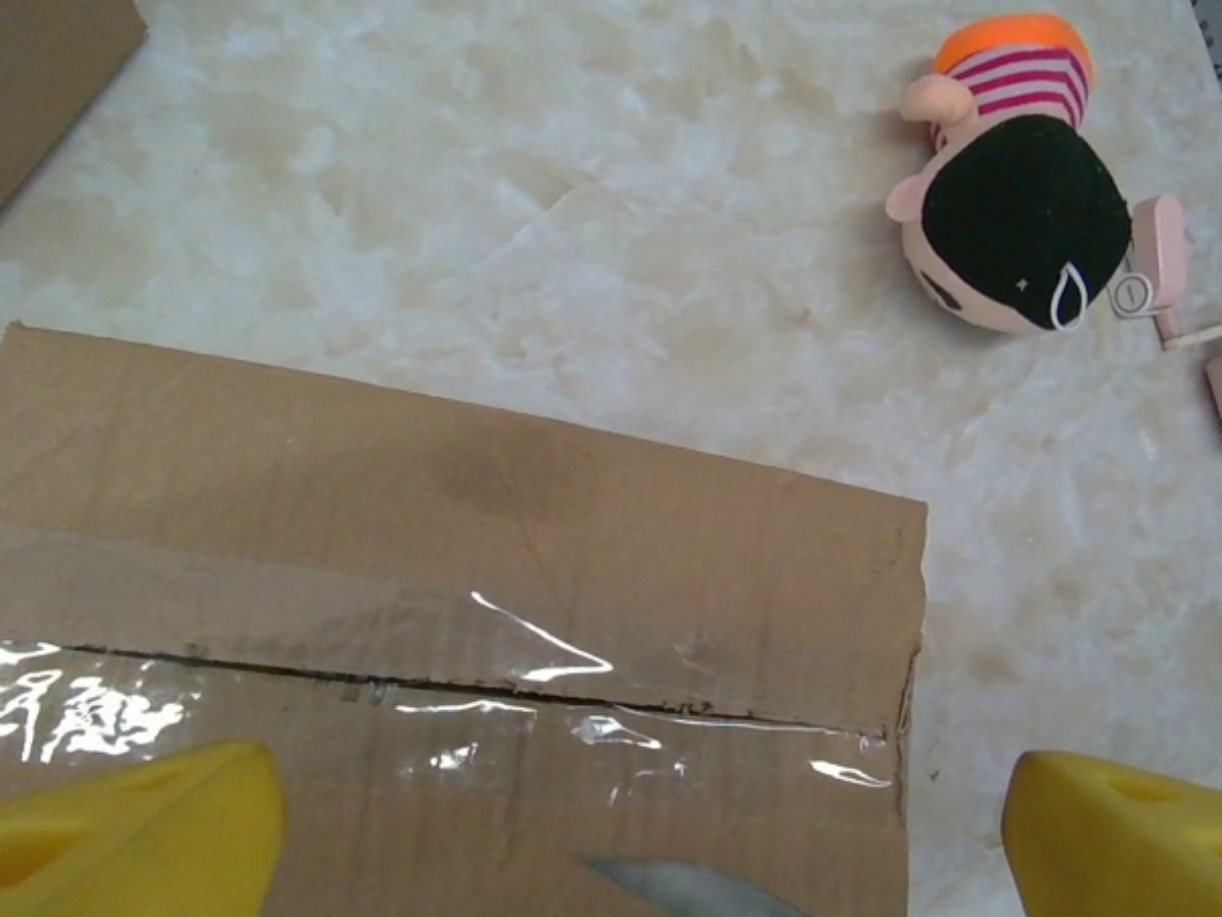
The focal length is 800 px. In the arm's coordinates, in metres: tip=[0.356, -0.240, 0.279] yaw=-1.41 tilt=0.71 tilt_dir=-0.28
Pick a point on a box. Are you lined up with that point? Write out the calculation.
Box: at (521, 645)
Going straight down, the gripper lands at: (495, 713)
Offset right in the image ≈ 0.006 m
Offset up in the image ≈ 0.015 m
Image right, in the arm's axes = (cos(yaw), sin(yaw)) = (cos(-1.41), sin(-1.41)) = (0.160, -0.987)
Image up, in the arm's axes = (-sin(yaw), cos(yaw)) = (0.987, 0.160)
Move = offset right * image right + offset up * image up = 0.006 * (0.160, -0.987) + 0.015 * (0.987, 0.160) = (0.016, -0.004) m
New position = tip + move = (0.356, -0.240) + (0.016, -0.004) = (0.372, -0.244) m
Distance to move = sqrt(0.016^2 + (-0.004)^2) = 0.016 m
Lined up (within 0.02 m)? 0.016 < 0.02, so yes
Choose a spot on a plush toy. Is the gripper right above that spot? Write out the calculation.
Plush toy: at (1013, 218)
Going straight down, the gripper lands at: (495, 713)
Offset right in the image ≈ 0.247 m
Offset up in the image ≈ 0.210 m
Image right, in the arm's axes = (cos(yaw), sin(yaw)) = (cos(-1.41), sin(-1.41)) = (0.160, -0.987)
Image up, in the arm's axes = (-sin(yaw), cos(yaw)) = (0.987, 0.160)
Move = offset right * image right + offset up * image up = 0.247 * (0.160, -0.987) + 0.210 * (0.987, 0.160) = (0.247, -0.210) m
New position = tip + move = (0.356, -0.240) + (0.247, -0.210) = (0.603, -0.450) m
Distance to move = sqrt(0.247^2 + (-0.210)^2) = 0.324 m
Lined up (within 0.02 m)? 0.324 >= 0.02, so no
